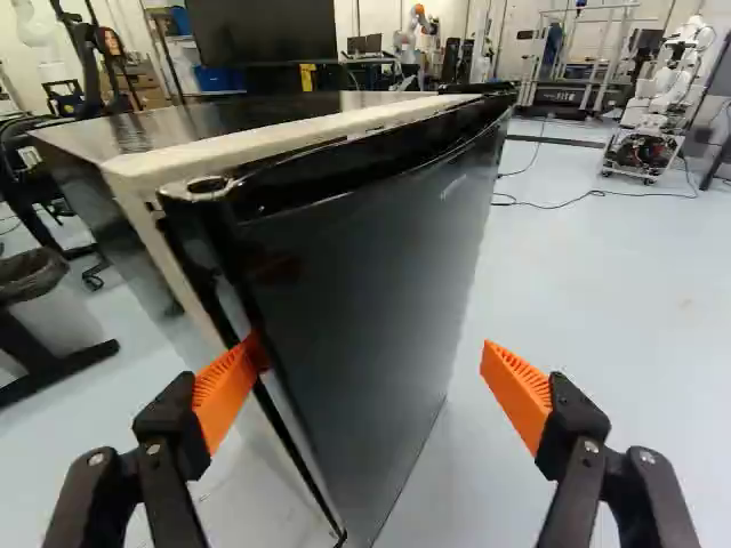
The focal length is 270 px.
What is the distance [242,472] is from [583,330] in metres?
1.264

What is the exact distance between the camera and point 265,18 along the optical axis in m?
3.002

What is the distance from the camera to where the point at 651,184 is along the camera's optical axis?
2305mm

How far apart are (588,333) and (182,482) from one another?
4.342 feet

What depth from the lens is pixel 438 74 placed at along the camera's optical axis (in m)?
7.118

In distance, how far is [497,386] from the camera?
0.161 m

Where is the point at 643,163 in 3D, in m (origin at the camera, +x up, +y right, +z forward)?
(1.042, 2.305, 2.296)

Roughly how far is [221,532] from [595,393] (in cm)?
112.4

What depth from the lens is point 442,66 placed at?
6911 millimetres

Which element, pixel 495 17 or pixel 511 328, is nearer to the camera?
pixel 511 328

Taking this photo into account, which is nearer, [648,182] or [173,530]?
[173,530]

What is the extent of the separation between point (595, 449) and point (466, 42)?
391.12 inches

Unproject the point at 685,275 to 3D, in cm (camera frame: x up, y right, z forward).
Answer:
(4.4, 155.9, 133.2)

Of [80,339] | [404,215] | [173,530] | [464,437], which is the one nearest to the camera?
[173,530]

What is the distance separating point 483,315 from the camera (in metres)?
1.133

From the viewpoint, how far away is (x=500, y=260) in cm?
145.6

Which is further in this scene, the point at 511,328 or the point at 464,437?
the point at 511,328

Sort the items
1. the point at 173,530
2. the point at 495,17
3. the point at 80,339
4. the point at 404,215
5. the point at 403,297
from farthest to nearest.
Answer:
the point at 495,17
the point at 80,339
the point at 403,297
the point at 404,215
the point at 173,530

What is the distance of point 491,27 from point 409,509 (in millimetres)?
10102

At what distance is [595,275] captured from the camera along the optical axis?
134.3 centimetres

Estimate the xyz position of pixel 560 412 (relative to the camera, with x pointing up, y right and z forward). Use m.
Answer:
(-0.054, 0.078, 0.114)

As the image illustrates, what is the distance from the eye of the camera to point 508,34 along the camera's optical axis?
22.864ft

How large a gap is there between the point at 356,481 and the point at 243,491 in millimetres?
510
